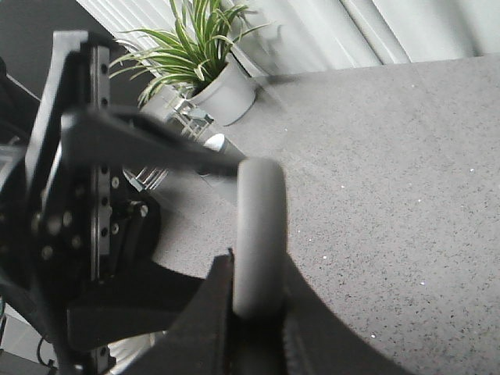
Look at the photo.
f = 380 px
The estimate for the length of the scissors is 3.6 cm.
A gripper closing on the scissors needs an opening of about 1.1 cm.
